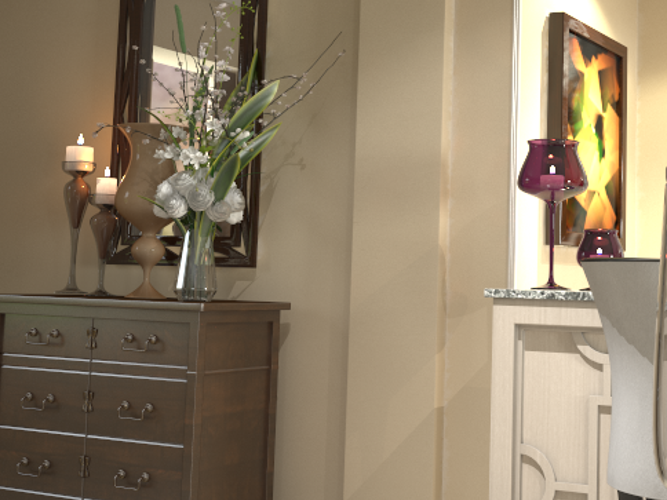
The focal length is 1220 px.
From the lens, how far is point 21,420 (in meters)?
3.71

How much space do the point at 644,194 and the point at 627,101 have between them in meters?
0.34

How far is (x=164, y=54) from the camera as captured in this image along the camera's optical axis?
4.06 m

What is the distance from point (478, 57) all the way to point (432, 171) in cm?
36

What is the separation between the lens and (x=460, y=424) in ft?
11.3

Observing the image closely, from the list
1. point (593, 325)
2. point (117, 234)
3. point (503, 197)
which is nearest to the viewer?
point (593, 325)

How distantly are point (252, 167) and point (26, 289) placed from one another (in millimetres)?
1036

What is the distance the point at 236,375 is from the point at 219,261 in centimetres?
46

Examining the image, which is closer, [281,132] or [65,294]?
[281,132]

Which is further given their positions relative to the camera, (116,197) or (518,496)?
(116,197)

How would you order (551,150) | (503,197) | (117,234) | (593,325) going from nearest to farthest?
1. (593,325)
2. (551,150)
3. (503,197)
4. (117,234)

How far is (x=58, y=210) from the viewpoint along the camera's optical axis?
4.27 m

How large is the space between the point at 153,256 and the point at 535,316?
137cm

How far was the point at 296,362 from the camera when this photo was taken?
12.2 feet

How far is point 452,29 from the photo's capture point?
11.4 ft

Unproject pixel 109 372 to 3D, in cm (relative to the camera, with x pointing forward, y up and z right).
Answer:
(354, -34, -63)

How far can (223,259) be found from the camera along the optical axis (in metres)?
3.85

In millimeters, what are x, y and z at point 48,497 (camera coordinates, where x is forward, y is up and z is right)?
(3634, -700, -805)

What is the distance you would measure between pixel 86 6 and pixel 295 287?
1.31m

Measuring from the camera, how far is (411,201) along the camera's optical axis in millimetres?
3476

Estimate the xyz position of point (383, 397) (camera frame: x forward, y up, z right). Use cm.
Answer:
(350, -41, 14)

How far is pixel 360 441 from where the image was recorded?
3538 millimetres

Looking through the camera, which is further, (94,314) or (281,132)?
(281,132)
